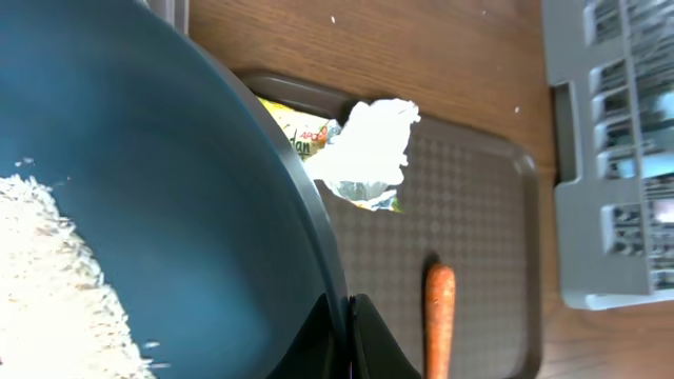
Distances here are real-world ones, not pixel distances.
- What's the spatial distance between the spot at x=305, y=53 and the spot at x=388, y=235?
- Approximately 0.194 meters.
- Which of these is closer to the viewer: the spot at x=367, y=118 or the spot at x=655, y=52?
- The spot at x=367, y=118.
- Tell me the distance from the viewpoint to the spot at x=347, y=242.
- Approximately 0.320 meters.
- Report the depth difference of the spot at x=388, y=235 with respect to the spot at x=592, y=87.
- Approximately -0.125 meters.
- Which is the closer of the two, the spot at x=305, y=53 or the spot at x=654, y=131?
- The spot at x=305, y=53.
